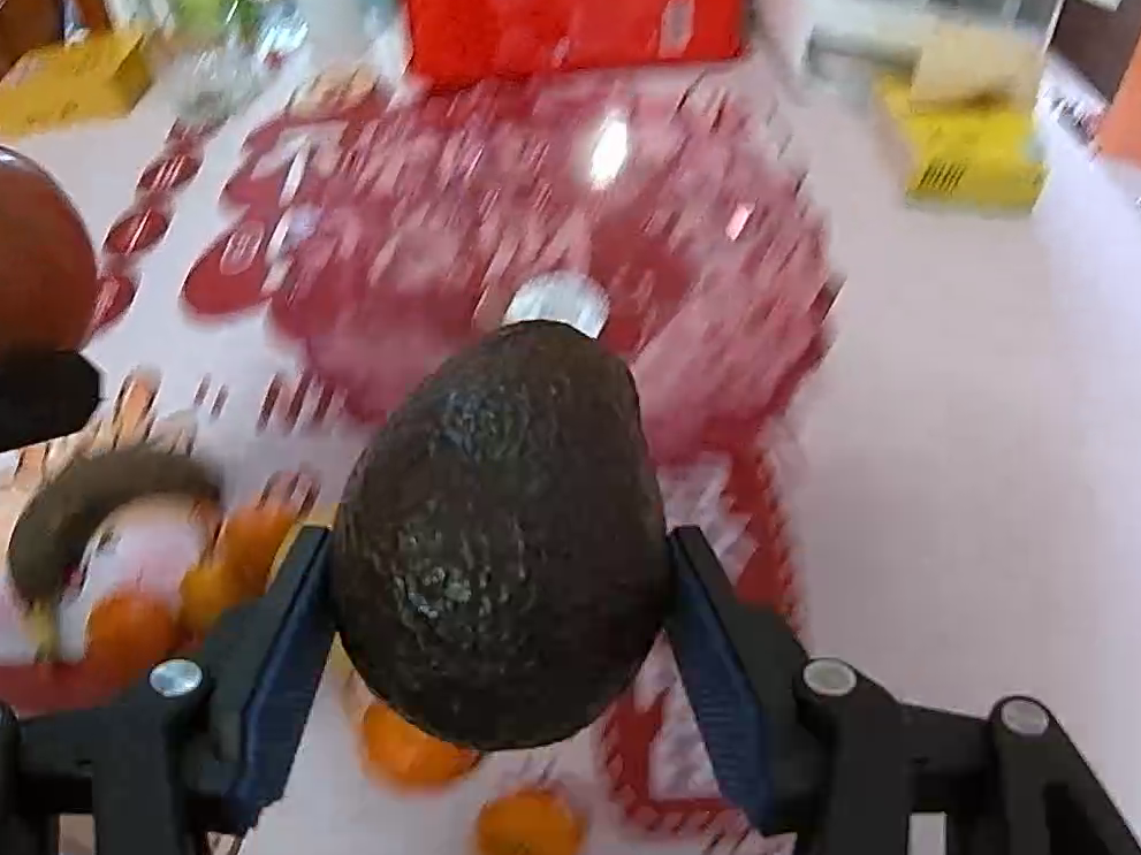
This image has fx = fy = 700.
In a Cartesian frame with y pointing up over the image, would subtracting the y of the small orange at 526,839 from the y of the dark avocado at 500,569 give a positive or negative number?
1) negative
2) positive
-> 2) positive
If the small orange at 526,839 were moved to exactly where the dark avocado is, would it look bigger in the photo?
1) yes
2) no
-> 1) yes
